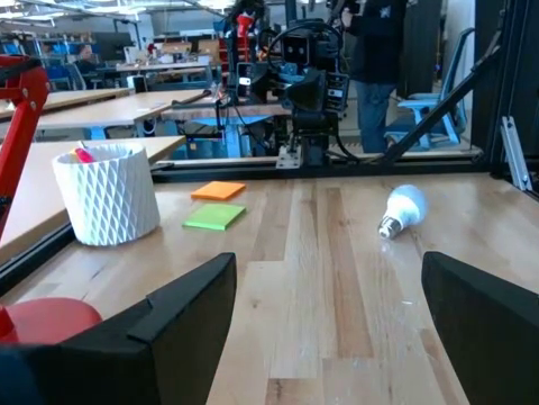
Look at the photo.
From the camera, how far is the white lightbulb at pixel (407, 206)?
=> 49.3 cm.
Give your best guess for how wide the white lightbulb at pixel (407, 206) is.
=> 4.9 cm.
